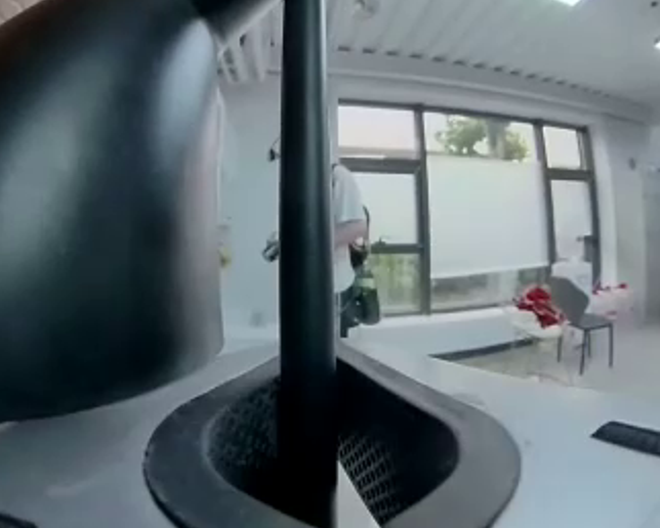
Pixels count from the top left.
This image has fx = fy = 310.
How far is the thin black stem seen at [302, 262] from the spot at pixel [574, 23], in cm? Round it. approx 326 cm
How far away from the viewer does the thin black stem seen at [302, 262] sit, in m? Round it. Close to 0.09 m.
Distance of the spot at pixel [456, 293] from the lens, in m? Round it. Roughly 3.17 m.
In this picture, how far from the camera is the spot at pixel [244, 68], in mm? It's roughly 2004 mm from the lens.
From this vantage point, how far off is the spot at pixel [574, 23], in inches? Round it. 67 in, roughly.
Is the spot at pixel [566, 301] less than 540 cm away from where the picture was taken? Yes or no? Yes
